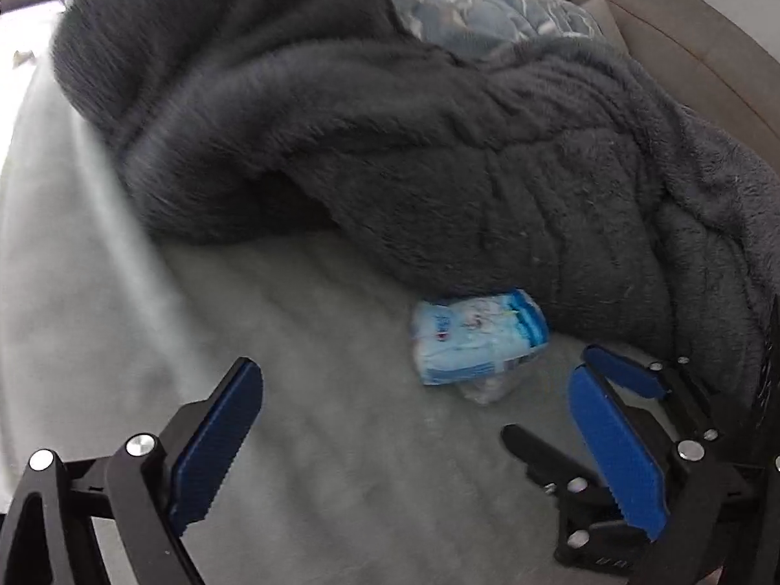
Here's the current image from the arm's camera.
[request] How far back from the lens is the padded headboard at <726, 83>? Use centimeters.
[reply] The estimated depth of the padded headboard at <726, 83> from the camera is 114.9 centimeters.
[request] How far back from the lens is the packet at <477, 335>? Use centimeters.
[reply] The estimated depth of the packet at <477, 335> from the camera is 21.2 centimeters.
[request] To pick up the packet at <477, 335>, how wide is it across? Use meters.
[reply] The packet at <477, 335> has a width of 0.073 meters.
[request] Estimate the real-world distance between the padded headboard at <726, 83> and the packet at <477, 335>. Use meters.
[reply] Taking depth into account, the padded headboard at <726, 83> and the packet at <477, 335> are 1.737 meters apart.
